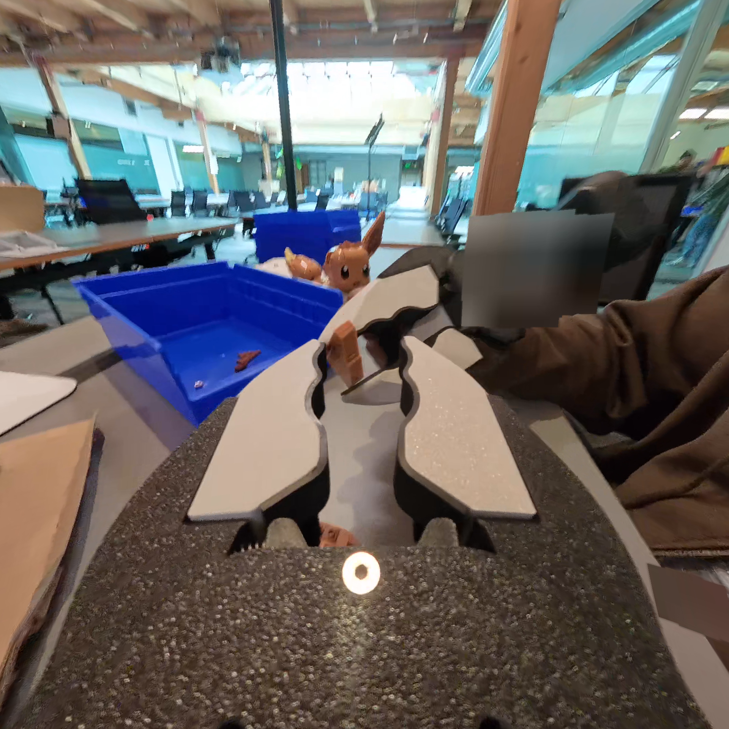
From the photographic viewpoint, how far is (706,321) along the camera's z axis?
0.299 metres

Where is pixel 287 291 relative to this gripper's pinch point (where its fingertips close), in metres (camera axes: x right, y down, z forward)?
(-0.111, -0.097, 0.303)

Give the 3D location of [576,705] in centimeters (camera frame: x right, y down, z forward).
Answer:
(2.6, 4.2, 3.8)

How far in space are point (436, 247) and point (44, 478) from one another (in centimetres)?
34.9

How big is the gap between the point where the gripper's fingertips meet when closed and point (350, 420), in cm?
19.3

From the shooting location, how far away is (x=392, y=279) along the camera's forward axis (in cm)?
18.1

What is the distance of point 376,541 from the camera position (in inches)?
8.42

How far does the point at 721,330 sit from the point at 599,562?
1.254ft

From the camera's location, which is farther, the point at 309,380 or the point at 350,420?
the point at 350,420

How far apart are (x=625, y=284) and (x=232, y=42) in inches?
252.69

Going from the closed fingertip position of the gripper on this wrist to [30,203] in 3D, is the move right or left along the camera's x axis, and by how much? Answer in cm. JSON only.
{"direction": "left", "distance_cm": 156.7}

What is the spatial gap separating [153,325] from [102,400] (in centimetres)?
16.6

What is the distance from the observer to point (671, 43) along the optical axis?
2.992 m

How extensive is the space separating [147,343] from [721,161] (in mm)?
5282

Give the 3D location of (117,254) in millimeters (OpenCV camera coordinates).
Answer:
(-1440, -640, 1786)

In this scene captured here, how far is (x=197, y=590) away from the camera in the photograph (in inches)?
1.87

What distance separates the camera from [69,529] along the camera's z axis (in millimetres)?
191

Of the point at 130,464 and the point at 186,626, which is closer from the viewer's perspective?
the point at 186,626

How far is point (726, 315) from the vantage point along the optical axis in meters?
0.287

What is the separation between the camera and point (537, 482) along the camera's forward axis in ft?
0.223

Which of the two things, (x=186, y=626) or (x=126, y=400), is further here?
(x=126, y=400)

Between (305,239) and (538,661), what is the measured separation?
3.321 feet

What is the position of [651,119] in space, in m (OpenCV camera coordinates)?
(2.314, -1.972, 2.464)

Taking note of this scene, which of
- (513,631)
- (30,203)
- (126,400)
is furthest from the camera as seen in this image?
(30,203)

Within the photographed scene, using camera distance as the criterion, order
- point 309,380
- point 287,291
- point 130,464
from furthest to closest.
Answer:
1. point 287,291
2. point 130,464
3. point 309,380

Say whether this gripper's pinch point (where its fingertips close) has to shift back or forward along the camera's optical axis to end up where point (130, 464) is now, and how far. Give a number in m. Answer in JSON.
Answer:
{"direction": "forward", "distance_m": 0.122}

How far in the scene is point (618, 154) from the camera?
2766 mm
